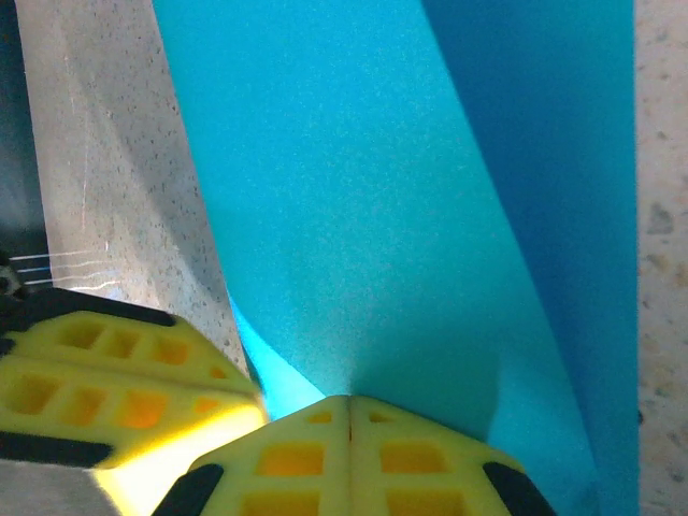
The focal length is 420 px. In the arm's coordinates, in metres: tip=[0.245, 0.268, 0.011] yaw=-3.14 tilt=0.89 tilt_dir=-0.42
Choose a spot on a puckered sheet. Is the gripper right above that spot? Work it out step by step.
Puckered sheet: at (376, 192)
Where the gripper would land: (365, 412)
Offset right in the picture ≈ 0.005 m
Offset up in the picture ≈ 0.049 m
Picture right, in the arm's axes = (cos(yaw), sin(yaw)) = (cos(-3.14), sin(-3.14)) = (-1.000, -0.002)
Picture up, in the arm's axes = (-sin(yaw), cos(yaw)) = (0.002, -1.000)
Move = offset right · picture right + offset up · picture up = 0.005 · (-1.000, -0.002) + 0.049 · (0.002, -1.000) = (-0.005, -0.049) m
Goal = tip + move = (0.245, 0.268) + (-0.005, -0.049) = (0.240, 0.219) m
Distance to move = √((-0.005)² + (-0.049)²) = 0.049 m
Lined up (within 0.02 m)? 0.049 ≥ 0.02, so no
